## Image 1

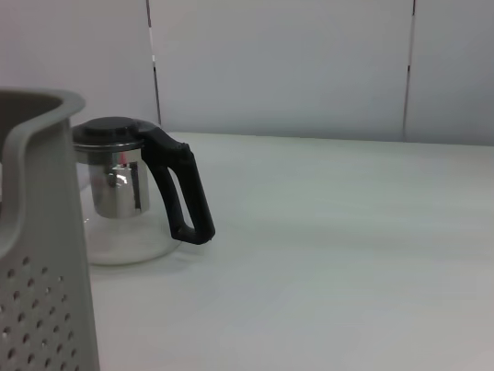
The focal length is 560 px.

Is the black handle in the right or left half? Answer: Left.
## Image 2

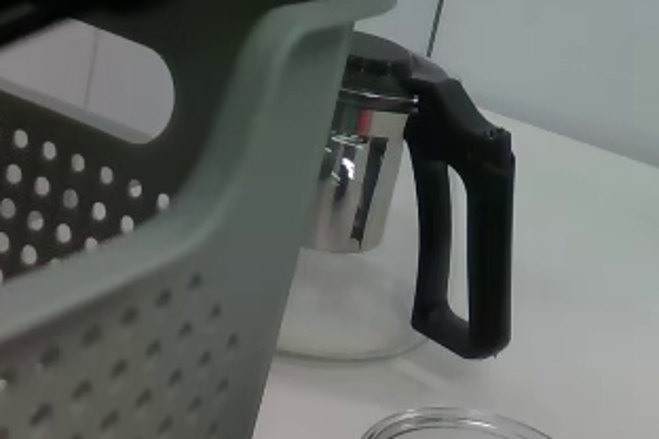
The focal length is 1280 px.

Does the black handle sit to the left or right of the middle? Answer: Right.
